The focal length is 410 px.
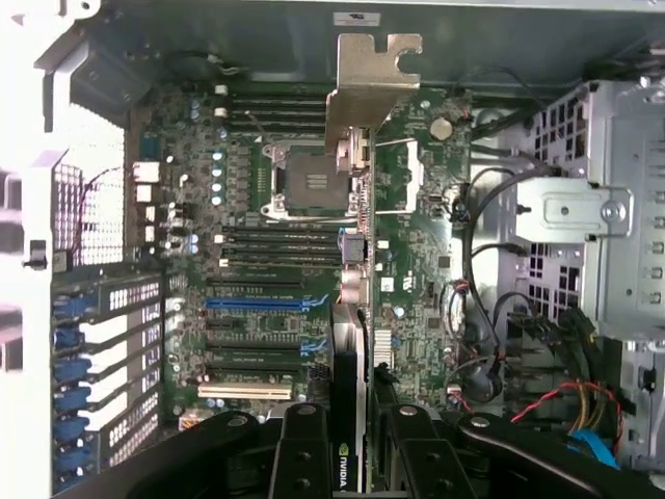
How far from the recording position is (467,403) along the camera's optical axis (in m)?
0.380

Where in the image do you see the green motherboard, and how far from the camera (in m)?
[260, 208], 0.383 m

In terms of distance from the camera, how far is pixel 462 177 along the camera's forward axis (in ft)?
1.252

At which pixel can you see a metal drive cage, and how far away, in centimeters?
[603,208], 30.2 centimeters

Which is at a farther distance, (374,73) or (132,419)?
(132,419)

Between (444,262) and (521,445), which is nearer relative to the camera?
(521,445)

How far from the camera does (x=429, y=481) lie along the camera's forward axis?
74 millimetres

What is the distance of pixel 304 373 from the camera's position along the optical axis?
0.388 meters

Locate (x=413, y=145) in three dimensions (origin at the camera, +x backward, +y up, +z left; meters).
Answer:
(-0.333, 0.089, -0.066)

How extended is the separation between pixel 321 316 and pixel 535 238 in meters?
0.194

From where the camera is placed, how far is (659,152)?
0.303 metres

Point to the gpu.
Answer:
(353, 311)

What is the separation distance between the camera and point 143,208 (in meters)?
0.368

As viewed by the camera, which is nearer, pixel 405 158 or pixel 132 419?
pixel 132 419

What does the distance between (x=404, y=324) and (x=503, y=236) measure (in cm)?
13.0

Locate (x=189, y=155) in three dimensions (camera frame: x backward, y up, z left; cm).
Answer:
(-38.2, 9.3, 13.3)

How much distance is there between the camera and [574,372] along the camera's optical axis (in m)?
0.305

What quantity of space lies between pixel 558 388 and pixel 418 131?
24.4 cm

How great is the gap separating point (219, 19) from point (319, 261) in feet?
0.685

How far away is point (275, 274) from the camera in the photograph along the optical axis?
385mm
